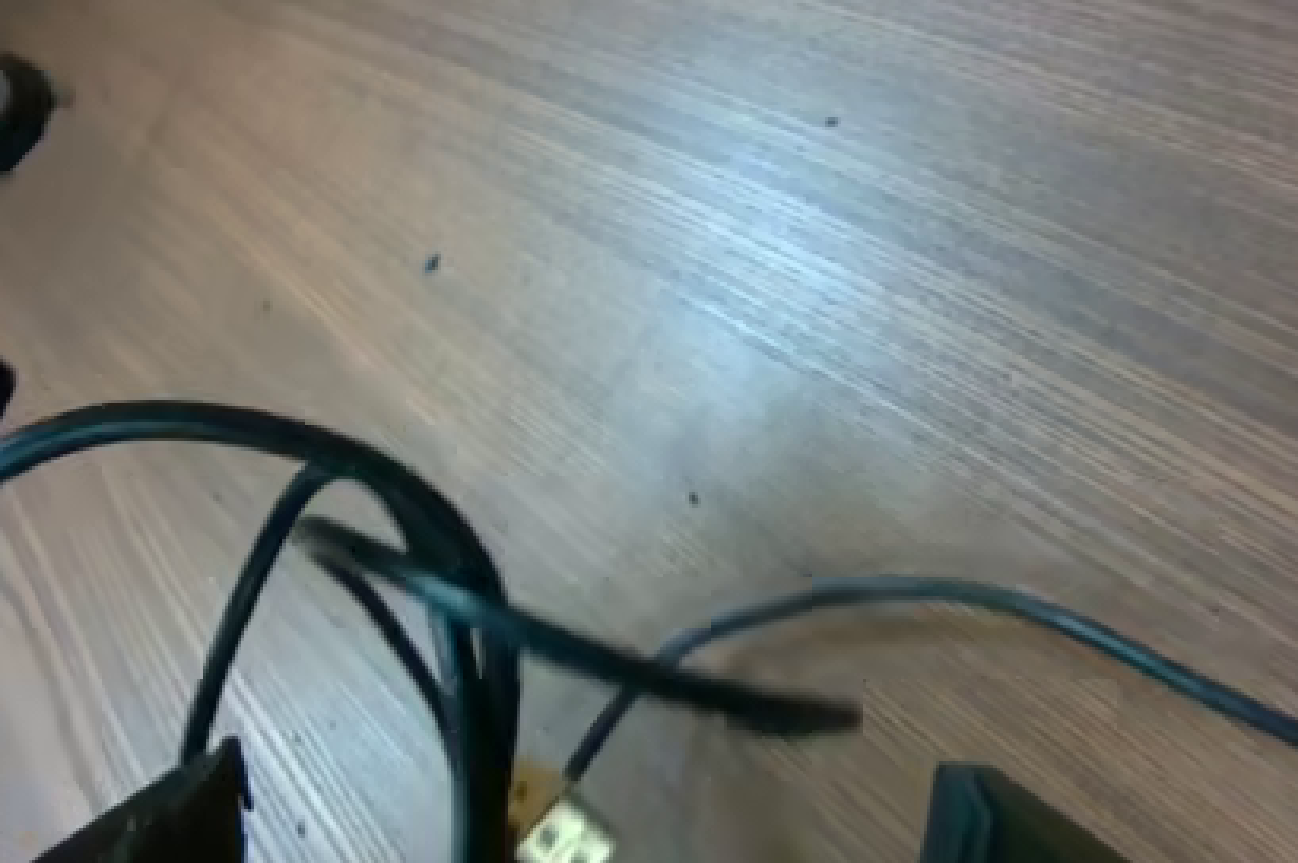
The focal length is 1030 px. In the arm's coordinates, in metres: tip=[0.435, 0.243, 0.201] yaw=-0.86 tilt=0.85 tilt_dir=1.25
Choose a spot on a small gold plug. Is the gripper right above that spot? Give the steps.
Small gold plug: pixel (560, 851)
Going straight down, the gripper lands at: (1009, 757)
Error right in the picture ~ -0.055 m
Error up in the picture ~ -0.013 m
Picture right, in the arm's axes = (cos(yaw), sin(yaw)) = (cos(-0.86), sin(-0.86)) = (0.652, -0.758)
Picture up, in the arm's axes = (-sin(yaw), cos(yaw)) = (0.758, 0.652)
Move = error right * picture right + error up * picture up = -0.055 * (0.652, -0.758) + (-0.013) * (0.758, 0.652) = (-0.046, 0.033) m
New position = tip + move = (0.435, 0.243) + (-0.046, 0.033) = (0.389, 0.276) m
Distance to move = sqrt((-0.046)**2 + 0.033**2) = 0.057 m
Lined up (within 0.02 m)? 0.057 >= 0.02, so no
